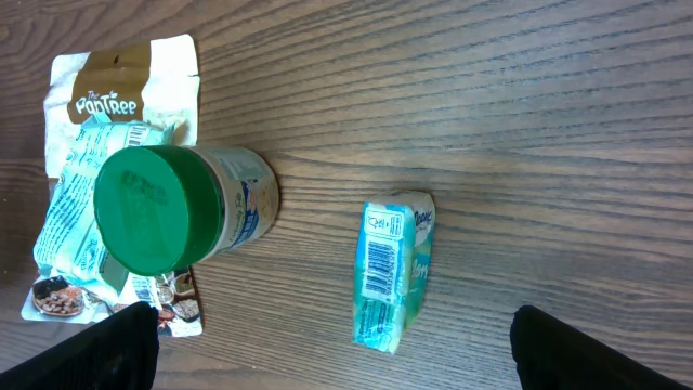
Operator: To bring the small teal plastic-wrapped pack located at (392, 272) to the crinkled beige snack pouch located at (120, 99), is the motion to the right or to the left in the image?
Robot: Left
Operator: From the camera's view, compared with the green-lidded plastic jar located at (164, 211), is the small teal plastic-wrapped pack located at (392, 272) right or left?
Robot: Right
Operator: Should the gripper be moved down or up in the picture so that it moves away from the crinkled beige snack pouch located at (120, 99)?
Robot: Down
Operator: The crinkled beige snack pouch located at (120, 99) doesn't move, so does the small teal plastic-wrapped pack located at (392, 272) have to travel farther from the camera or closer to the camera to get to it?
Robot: Farther
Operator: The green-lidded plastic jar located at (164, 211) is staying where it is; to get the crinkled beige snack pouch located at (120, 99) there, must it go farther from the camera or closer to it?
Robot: Closer
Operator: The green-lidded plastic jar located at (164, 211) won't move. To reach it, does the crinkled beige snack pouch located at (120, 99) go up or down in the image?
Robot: Down
